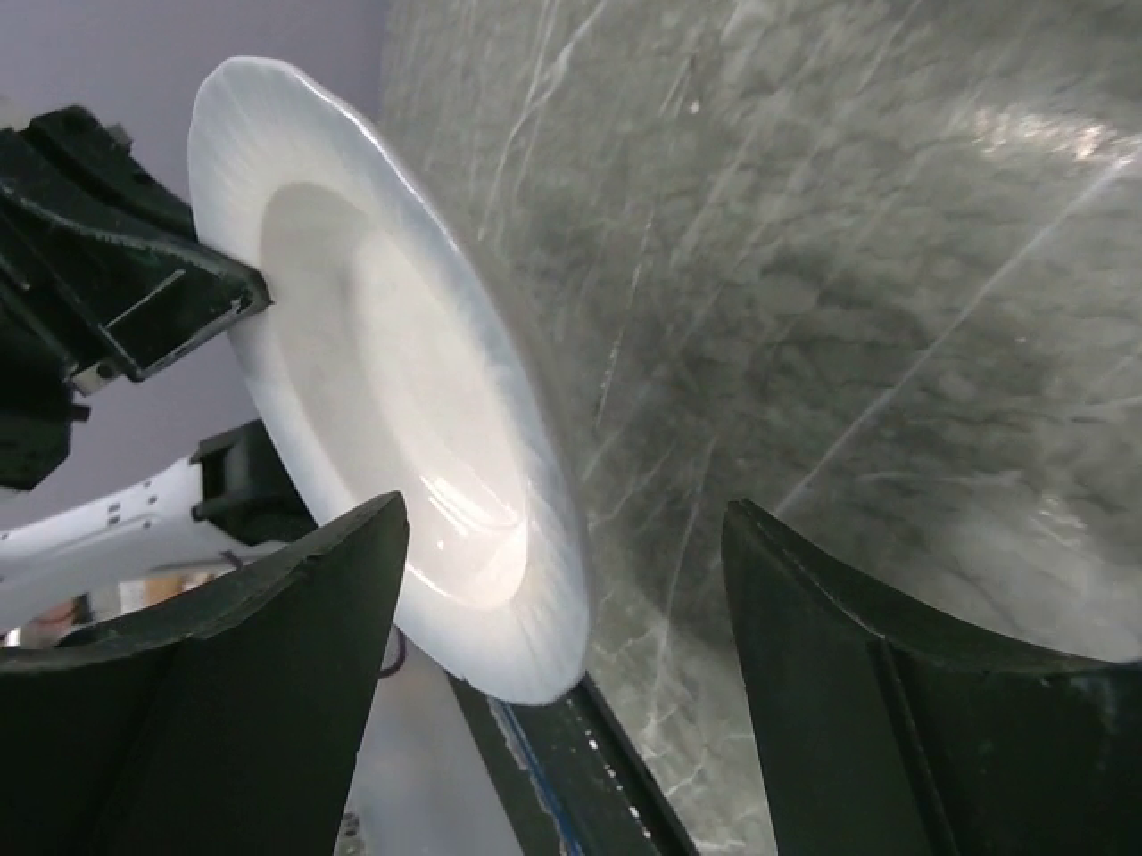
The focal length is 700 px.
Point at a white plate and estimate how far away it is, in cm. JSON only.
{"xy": [389, 361], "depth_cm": 25.6}
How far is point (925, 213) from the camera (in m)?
0.18
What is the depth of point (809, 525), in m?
0.22
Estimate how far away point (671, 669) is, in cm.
28.4
